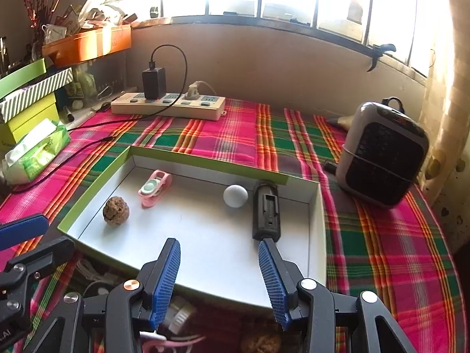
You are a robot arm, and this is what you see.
Q1. If you ran a tape measure from the lens to each object, which of the white ball or the power strip would give the smaller reading?
[1] the white ball
[2] the power strip
A1. [1] the white ball

Q2. Does a leftward nudge carry the pink clip away from the centre or toward the centre of the image?
[1] away from the centre
[2] toward the centre
A2. [1] away from the centre

Q3. Scanning this photo from top to bottom, which of the black battery pack or the grey heater do you reach last?
[1] the black battery pack
[2] the grey heater
A3. [1] the black battery pack

Q4. Suppose the image is mirrored across its horizontal midline. Is the pink clip then left or right of centre?
[1] right
[2] left
A4. [2] left

Q5. In a nearest-first ordering of the grey heater and the power strip by distance from the camera, would placing the power strip first be wrong or correct?
[1] correct
[2] wrong
A5. [2] wrong

Q6. If this photo were rotated 180 degrees, which would then sit nearer the bottom edge, the power strip or the white ball?
[1] the power strip
[2] the white ball
A6. [1] the power strip

